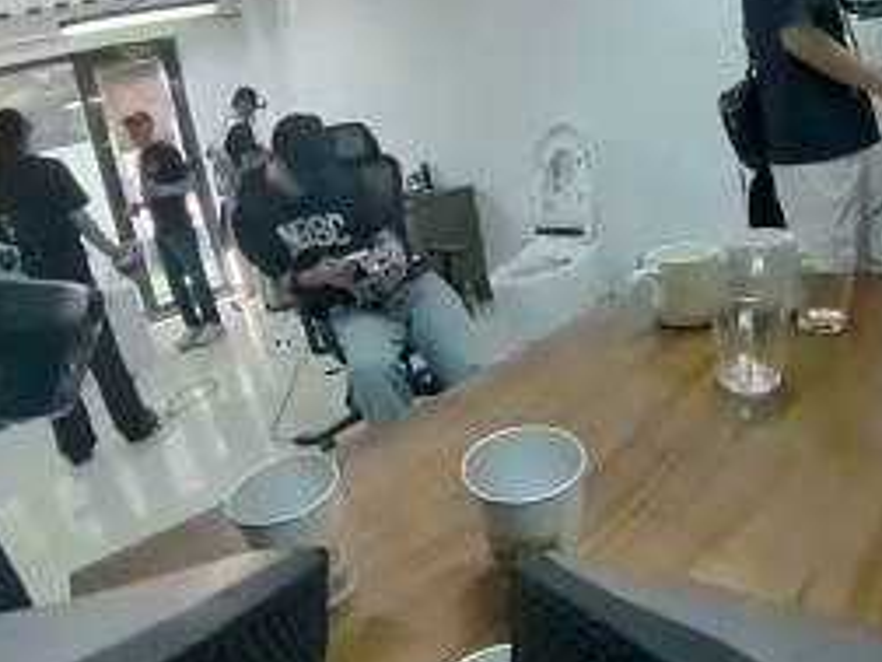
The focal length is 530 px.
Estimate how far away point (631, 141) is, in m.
2.22
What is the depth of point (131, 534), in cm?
161.8
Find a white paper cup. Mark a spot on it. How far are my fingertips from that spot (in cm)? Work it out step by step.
Where the fingertips would meet: pixel (384, 544), depth ≈ 10.7 cm
White paper cup: pixel (523, 474), depth ≈ 33.3 cm
Ahead = object depth − fingertip depth = 33.3 − 10.7 = 22.6 cm
Right of the fingertips ≈ 7.7 cm
Down from the fingertips ≈ 6.4 cm
Distance = √(ahead² + right² + down²) = √(22.6² + 7.7² + 6.4²) = 24.7 cm
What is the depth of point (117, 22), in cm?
330.4
